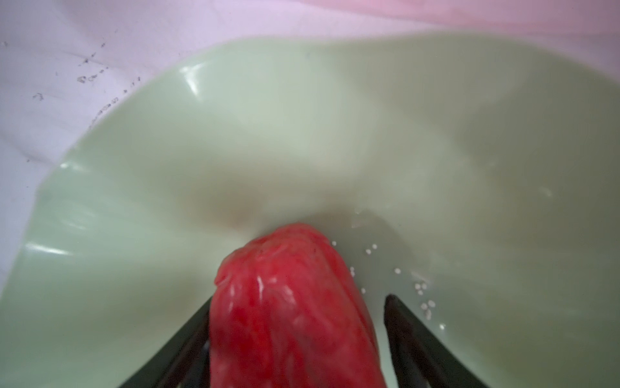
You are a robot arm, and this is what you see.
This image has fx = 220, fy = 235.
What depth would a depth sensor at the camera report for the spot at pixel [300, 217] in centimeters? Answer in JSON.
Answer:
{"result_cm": 11.0}
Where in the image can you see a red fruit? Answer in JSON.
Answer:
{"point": [288, 322]}
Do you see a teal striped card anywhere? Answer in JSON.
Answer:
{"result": false}
